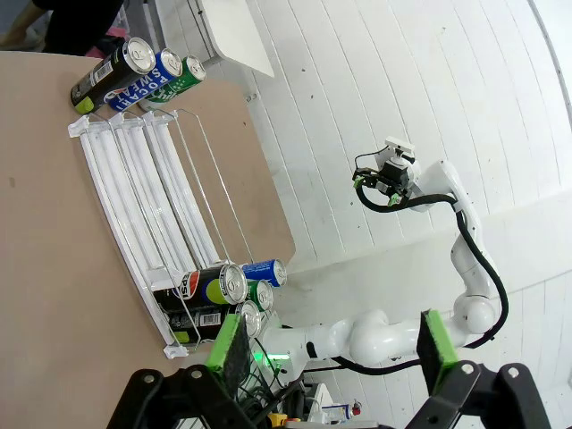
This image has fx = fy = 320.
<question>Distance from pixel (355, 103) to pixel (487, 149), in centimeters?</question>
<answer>82.6 centimeters</answer>
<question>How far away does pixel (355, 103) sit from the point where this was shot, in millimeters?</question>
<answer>1753 millimeters</answer>
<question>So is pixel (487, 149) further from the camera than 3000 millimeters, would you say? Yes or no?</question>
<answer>no</answer>
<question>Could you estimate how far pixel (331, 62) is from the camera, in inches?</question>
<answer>68.0 inches</answer>
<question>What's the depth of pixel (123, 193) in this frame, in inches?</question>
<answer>17.6 inches</answer>
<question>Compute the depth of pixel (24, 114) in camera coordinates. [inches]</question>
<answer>11.9 inches</answer>
